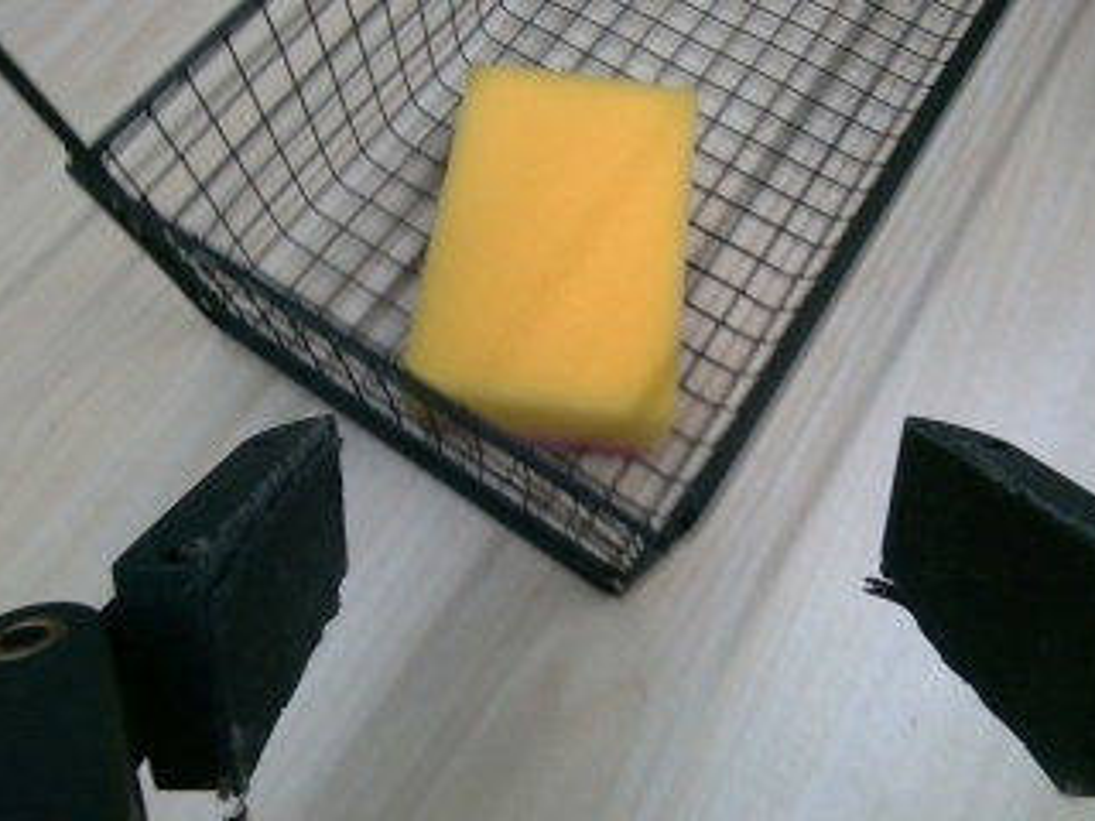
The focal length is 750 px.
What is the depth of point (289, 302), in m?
0.155
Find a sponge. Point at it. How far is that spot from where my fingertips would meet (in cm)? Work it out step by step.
Where the fingertips would meet: at (614, 460), depth ~ 11.4 cm
Sponge: at (562, 258), depth ~ 19.7 cm
Ahead = object depth - fingertip depth = 19.7 - 11.4 = 8.3 cm
Right of the fingertips ~ -0.7 cm
Down from the fingertips ~ -4.8 cm
Straight-line distance = sqrt(ahead**2 + right**2 + down**2) = sqrt(8.3**2 + (-0.7)**2 + (-4.8)**2) = 9.6 cm
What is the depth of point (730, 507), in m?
0.209
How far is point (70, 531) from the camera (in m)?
0.205
